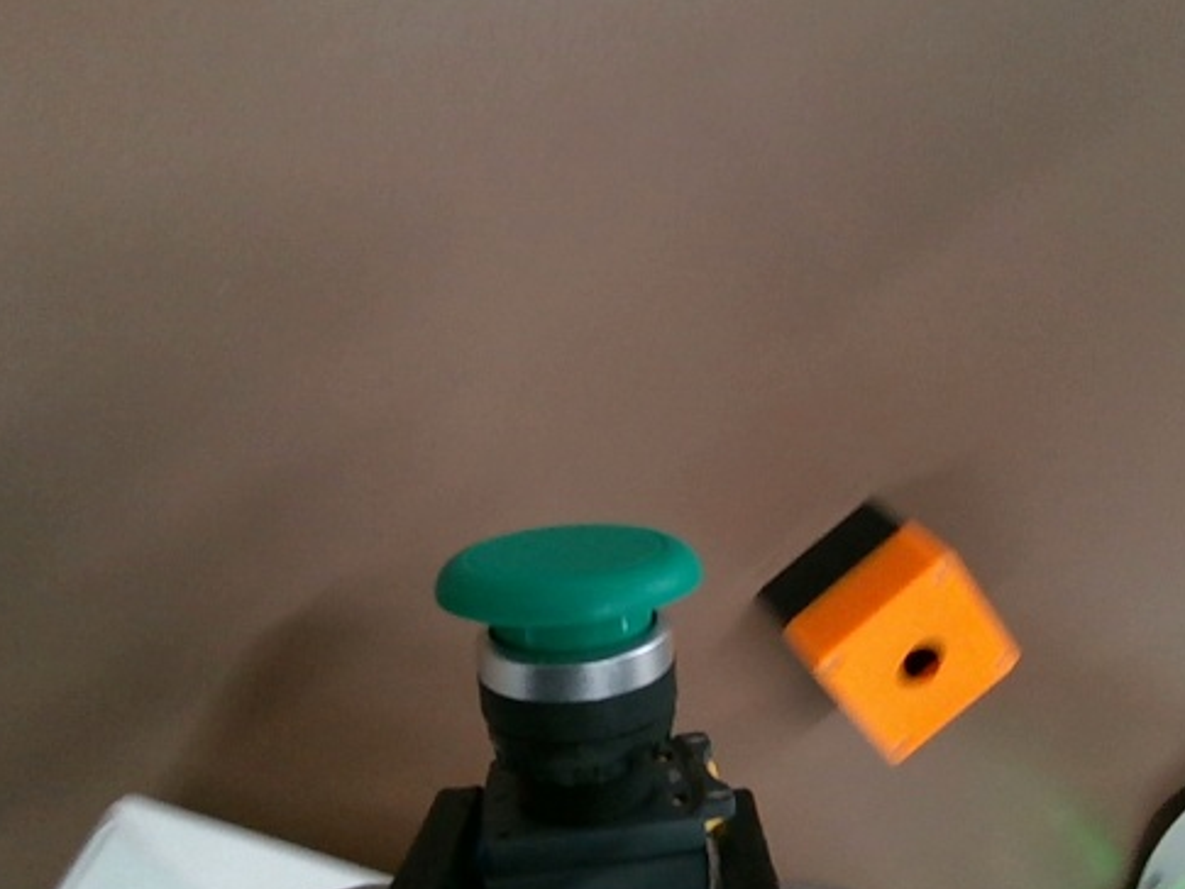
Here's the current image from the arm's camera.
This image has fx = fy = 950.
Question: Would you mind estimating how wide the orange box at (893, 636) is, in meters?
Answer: My estimate is 0.079 meters.

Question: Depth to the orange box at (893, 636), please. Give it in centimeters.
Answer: Roughly 39.4 centimeters.

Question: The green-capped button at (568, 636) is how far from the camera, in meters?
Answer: 0.132 meters, roughly.

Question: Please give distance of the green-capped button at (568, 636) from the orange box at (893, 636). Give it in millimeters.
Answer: I get 287 millimeters.

